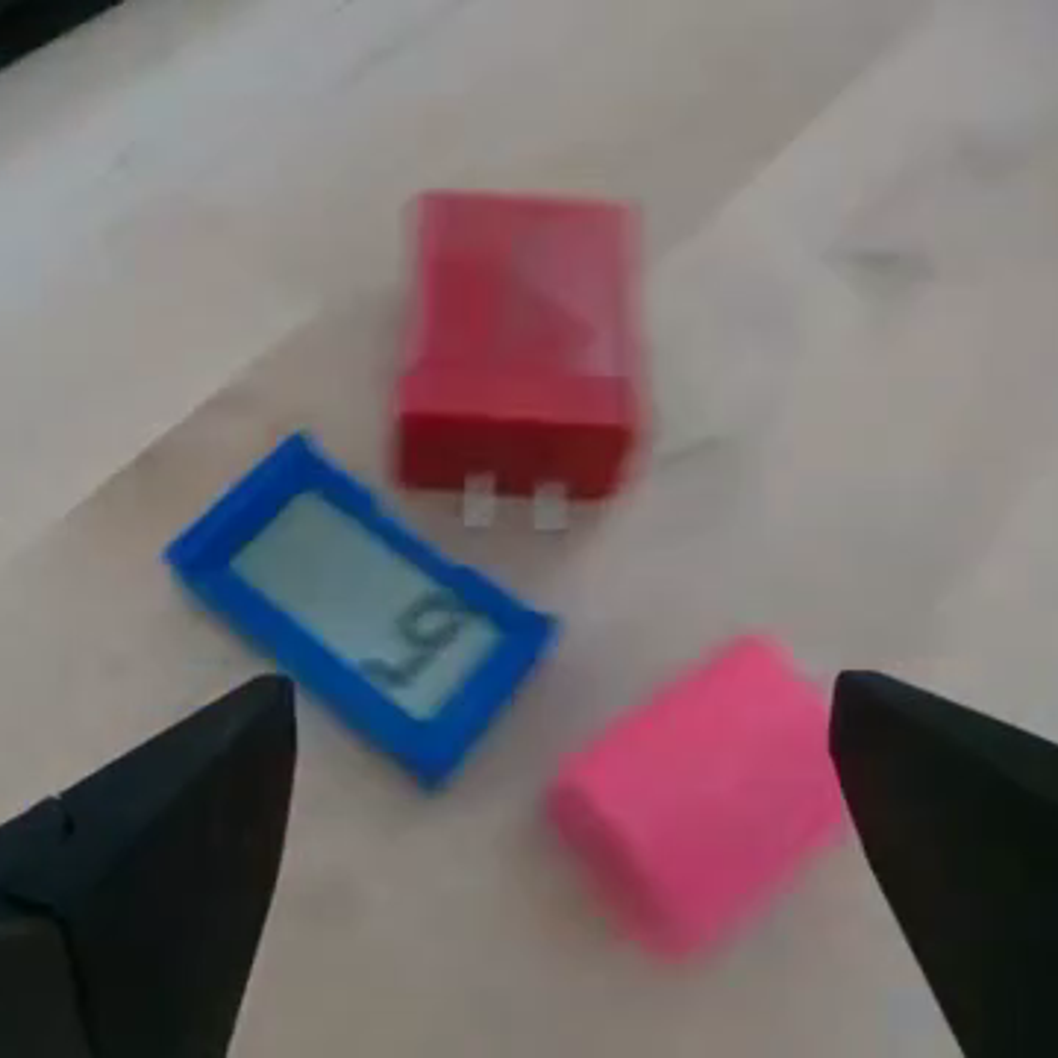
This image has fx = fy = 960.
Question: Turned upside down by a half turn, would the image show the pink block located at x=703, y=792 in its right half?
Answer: no

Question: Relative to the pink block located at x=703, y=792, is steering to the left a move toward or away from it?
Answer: away from

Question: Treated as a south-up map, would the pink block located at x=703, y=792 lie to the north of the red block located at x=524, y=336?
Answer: yes

